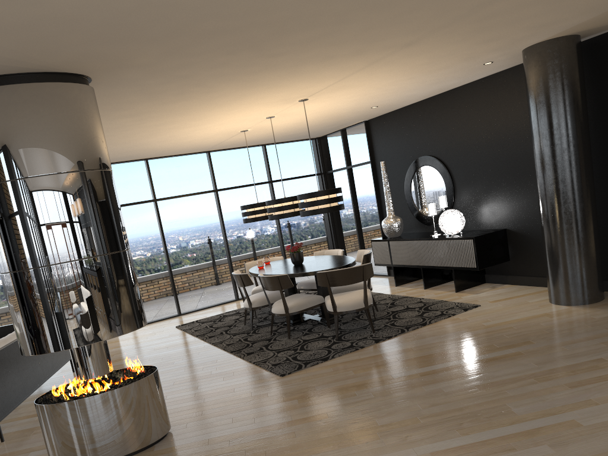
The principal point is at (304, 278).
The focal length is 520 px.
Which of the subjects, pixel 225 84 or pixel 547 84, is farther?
pixel 547 84

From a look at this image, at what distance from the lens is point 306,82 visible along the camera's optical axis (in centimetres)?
516

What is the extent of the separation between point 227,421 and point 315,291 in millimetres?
5012

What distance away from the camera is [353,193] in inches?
384

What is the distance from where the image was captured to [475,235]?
6.83 meters

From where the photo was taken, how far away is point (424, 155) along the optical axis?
26.1 ft

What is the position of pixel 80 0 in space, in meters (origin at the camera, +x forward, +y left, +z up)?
(2.51, 1.07, 1.33)

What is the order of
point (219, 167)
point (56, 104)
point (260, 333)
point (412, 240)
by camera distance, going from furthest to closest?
point (219, 167) → point (412, 240) → point (260, 333) → point (56, 104)

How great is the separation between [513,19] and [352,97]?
2493mm

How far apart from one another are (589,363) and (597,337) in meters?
0.65

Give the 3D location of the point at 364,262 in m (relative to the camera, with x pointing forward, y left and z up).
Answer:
(6.65, -0.76, 0.20)

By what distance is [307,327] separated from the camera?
21.9ft

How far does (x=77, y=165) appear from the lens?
3.58 metres

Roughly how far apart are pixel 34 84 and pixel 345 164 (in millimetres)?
6904

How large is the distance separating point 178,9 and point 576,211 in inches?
174

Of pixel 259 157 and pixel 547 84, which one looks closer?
pixel 547 84

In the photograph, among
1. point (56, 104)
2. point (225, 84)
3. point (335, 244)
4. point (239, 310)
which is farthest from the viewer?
point (335, 244)

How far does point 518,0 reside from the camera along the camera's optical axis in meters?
3.74

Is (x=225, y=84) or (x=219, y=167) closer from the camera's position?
(x=225, y=84)

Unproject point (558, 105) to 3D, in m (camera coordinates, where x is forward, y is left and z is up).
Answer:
(5.28, -2.56, 1.74)

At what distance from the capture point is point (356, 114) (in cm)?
808

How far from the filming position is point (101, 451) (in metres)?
3.75

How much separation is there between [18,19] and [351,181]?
7.50 metres
